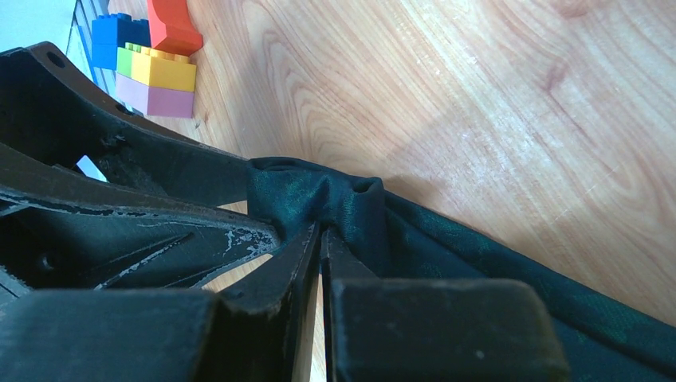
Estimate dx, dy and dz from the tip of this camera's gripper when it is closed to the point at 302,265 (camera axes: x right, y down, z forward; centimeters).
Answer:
(-0.3, 0.4, -5.2)

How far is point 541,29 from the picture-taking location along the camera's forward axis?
0.10m

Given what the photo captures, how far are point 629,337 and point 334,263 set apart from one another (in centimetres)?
8.5

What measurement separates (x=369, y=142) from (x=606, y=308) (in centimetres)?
9.9

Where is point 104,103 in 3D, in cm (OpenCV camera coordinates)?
(-10.6, -3.9, 15.6)

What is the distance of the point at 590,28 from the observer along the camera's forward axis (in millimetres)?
97

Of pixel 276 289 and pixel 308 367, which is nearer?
pixel 276 289

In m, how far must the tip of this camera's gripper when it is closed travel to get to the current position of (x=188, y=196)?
0.08

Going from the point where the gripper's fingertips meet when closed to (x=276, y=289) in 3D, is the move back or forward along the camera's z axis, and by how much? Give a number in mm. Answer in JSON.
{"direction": "back", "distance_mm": 71}

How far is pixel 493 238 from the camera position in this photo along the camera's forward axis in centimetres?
11.9

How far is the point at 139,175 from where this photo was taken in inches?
6.63

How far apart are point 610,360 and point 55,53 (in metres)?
0.24

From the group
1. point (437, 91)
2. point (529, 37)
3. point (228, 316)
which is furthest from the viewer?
point (437, 91)

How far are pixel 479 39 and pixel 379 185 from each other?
6.2cm

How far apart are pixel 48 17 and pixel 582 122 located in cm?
65.7

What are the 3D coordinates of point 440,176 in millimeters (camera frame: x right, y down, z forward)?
(40, -5, 130)

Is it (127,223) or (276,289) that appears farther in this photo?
(127,223)

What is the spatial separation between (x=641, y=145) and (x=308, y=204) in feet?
0.36

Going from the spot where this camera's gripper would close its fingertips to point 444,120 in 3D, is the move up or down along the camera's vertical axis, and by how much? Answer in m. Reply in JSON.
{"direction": "up", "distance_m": 0.044}

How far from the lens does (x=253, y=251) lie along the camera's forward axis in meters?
0.14

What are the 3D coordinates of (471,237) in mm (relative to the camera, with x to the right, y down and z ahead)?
(49, 17, 122)

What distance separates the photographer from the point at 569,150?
0.10 metres

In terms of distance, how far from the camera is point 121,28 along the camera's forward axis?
25.6 cm

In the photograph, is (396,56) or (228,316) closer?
(228,316)

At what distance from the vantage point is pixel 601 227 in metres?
0.10

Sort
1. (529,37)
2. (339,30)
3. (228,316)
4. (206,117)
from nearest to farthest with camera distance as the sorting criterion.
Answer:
1. (228,316)
2. (529,37)
3. (339,30)
4. (206,117)

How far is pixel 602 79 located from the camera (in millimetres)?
96
